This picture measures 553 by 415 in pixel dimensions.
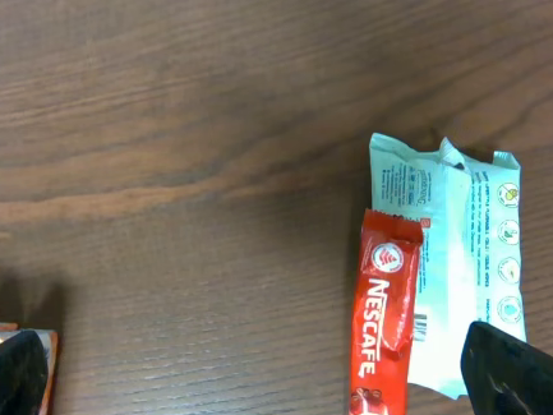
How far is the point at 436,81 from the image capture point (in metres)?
0.27

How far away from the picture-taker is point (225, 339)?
0.23 meters

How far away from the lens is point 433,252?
0.708 feet

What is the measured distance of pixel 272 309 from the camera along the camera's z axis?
23.4 cm

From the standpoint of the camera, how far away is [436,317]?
0.21 m

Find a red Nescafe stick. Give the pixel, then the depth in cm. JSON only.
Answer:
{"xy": [383, 330], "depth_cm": 20.2}

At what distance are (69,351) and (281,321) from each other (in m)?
0.12

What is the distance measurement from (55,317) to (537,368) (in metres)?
0.24

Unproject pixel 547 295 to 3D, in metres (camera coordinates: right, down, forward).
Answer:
(0.144, 0.047, 0.230)

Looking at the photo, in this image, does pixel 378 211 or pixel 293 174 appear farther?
pixel 293 174

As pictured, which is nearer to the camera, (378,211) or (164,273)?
(378,211)

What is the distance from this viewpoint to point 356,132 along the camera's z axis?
10.21 inches

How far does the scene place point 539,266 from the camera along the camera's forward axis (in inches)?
9.22

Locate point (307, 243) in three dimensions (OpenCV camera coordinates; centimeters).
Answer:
(1.7, 2.1, 24.3)

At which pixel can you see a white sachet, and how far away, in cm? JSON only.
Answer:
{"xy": [474, 272], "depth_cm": 21.1}

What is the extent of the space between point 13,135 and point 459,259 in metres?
0.29

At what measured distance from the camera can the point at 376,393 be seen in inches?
7.86

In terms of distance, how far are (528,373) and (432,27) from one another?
25.4 cm
